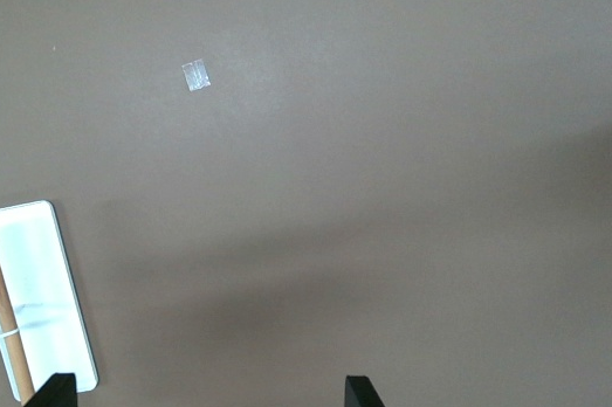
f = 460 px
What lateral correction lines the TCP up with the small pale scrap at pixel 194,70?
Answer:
left by 4 centimetres
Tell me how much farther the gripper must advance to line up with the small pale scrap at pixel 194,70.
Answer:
36 centimetres
